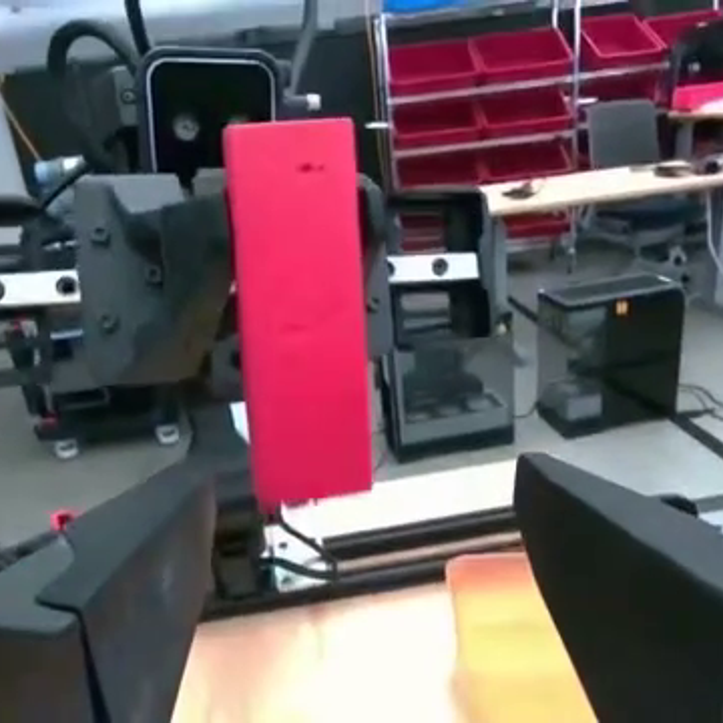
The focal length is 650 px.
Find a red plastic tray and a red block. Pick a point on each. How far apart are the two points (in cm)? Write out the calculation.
Red plastic tray: pixel (519, 57), depth ~ 419.0 cm
Red block: pixel (292, 159), depth ~ 11.3 cm
Difference in the image plane ~ 239.2 cm
Depth difference = 419.0 - 11.3 = 407.7 cm
Total distance = sqrt(difference in the image plane**2 + depth difference**2) = sqrt(239.2**2 + 407.7**2) = 472.7 cm
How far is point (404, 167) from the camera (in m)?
4.310
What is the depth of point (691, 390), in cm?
268.2
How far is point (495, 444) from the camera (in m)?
2.477
